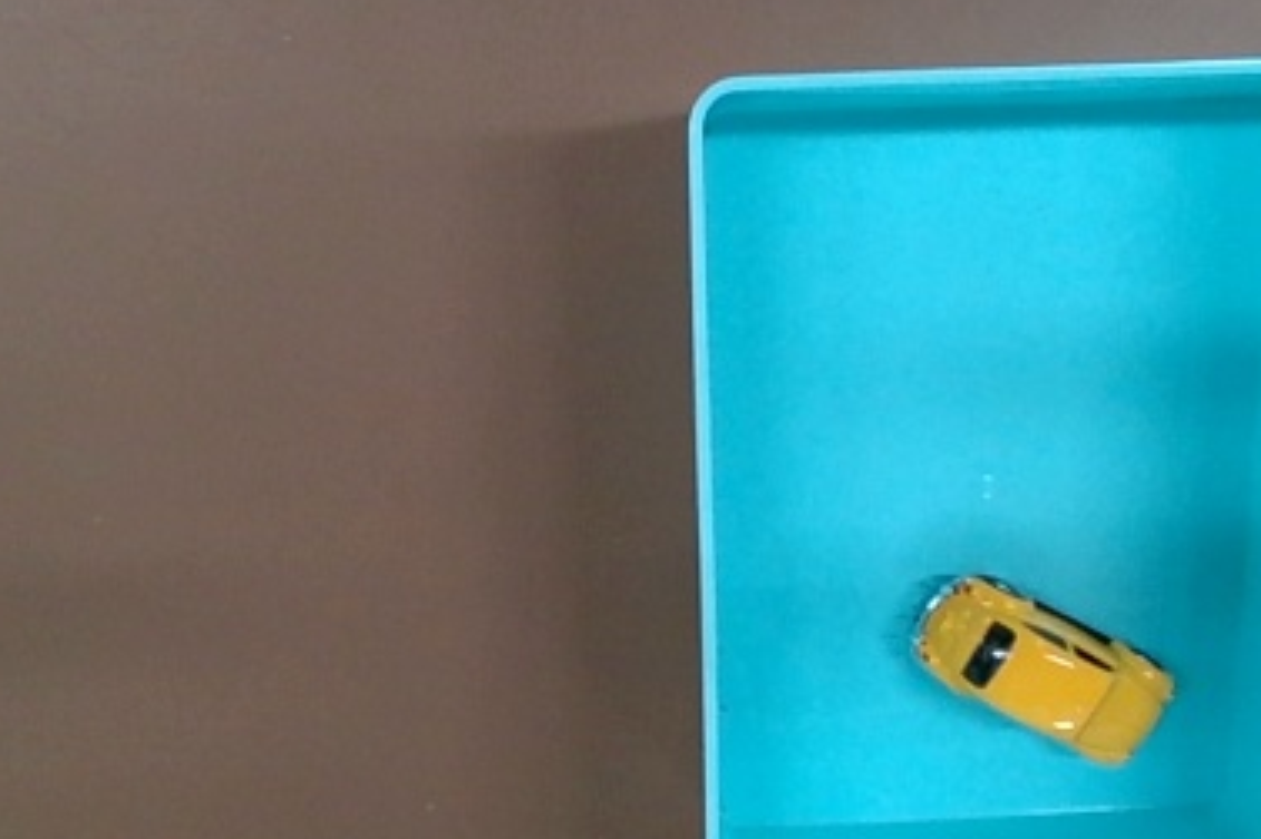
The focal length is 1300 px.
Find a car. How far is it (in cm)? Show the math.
Pixel: (1045, 673)
Edge pixels: (928, 612), (1153, 724)
Span in the image = √((1153 − 928)² + (724 − 612)²) = 251 px
Actual span ≈ 9.9 cm
Distance = focal length × actual span / span in the image = 1300 × 9.9 / 251 = 51.3 cm
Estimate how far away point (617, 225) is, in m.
0.492
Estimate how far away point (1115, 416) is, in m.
0.514
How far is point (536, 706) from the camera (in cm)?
53.6
